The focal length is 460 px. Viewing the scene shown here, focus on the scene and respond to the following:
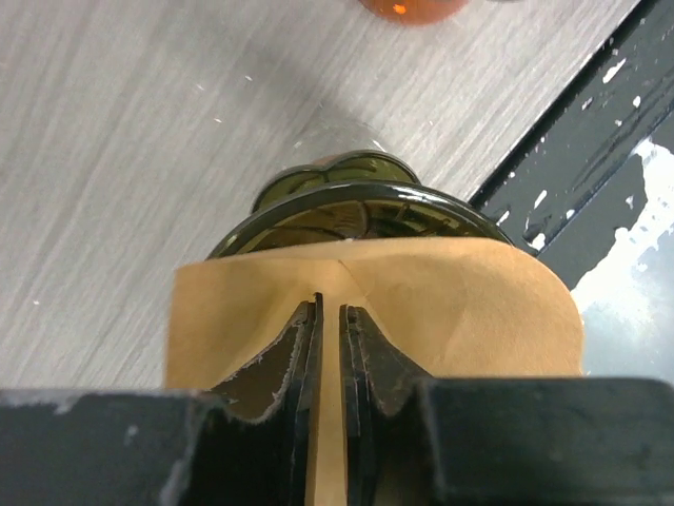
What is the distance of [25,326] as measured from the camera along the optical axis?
36.1 cm

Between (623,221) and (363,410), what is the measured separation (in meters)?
0.342

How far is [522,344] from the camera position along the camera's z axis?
0.120 m

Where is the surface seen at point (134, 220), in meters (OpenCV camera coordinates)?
(-0.147, -0.023, 0.331)

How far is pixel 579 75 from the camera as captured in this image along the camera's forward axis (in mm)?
306

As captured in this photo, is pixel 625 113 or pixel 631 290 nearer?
pixel 625 113

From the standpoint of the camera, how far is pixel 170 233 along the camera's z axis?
33.5 centimetres

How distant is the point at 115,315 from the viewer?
14.15 inches

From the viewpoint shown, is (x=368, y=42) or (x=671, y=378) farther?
(x=671, y=378)

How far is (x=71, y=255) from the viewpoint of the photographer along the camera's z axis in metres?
0.339

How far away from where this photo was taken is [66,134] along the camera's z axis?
12.08 inches

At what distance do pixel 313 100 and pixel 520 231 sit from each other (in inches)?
7.10

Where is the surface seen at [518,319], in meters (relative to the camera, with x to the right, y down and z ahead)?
(0.048, 0.018, 0.119)

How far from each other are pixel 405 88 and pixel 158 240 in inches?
8.16

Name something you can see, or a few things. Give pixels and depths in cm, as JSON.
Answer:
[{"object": "brown coffee filter", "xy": [444, 306], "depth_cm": 12.4}, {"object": "dark dripper", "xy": [360, 206], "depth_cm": 12.3}, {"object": "grey table", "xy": [106, 158], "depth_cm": 31.4}]

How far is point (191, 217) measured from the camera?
13.05 inches

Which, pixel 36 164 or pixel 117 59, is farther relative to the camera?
pixel 36 164

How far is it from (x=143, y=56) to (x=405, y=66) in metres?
0.169
